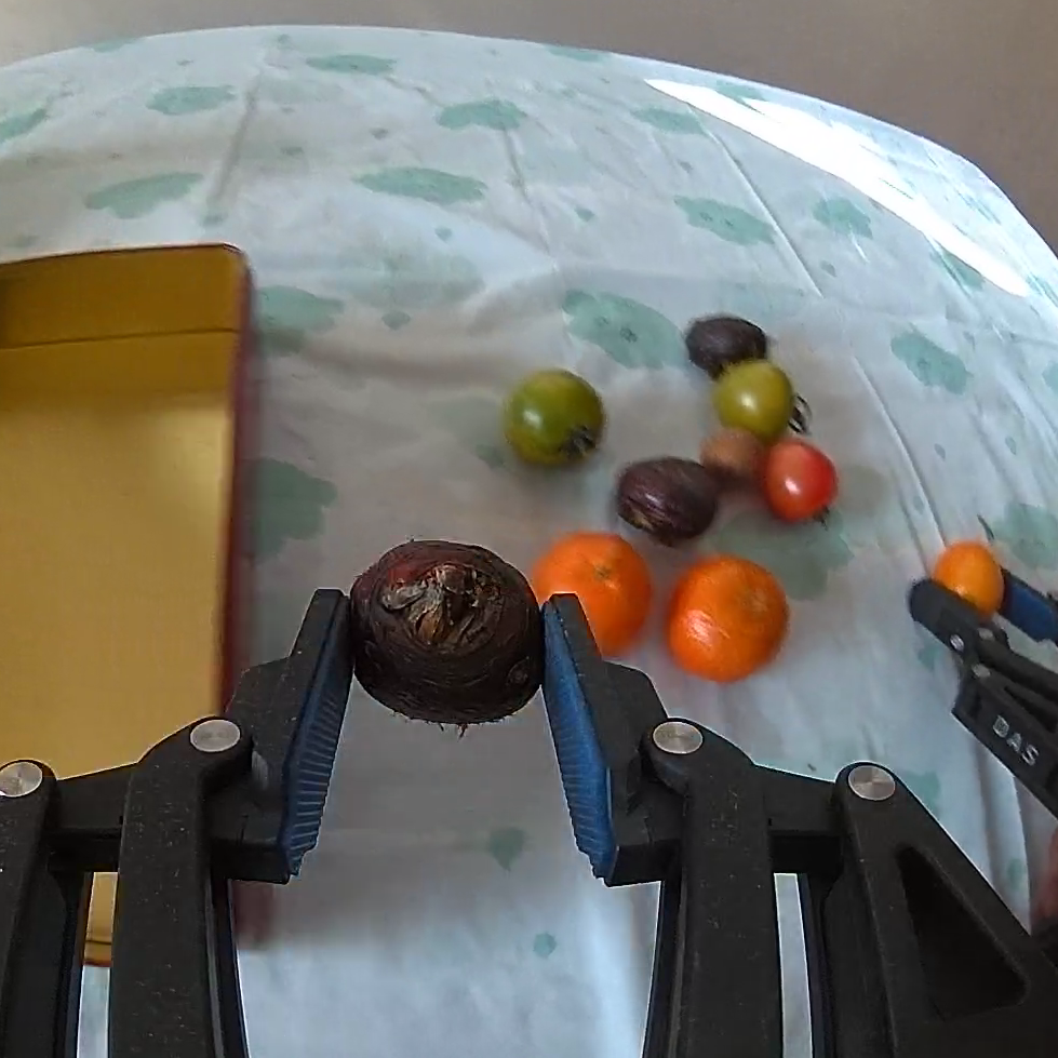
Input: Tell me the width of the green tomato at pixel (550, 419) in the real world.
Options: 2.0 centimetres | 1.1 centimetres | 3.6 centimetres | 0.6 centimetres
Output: 3.6 centimetres
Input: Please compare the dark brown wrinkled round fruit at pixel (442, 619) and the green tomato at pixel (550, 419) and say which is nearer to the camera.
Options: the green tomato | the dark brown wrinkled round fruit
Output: the dark brown wrinkled round fruit
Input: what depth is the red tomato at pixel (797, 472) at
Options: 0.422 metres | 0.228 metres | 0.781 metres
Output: 0.228 metres
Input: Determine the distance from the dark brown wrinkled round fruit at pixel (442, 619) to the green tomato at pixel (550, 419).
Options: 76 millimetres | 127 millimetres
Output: 127 millimetres
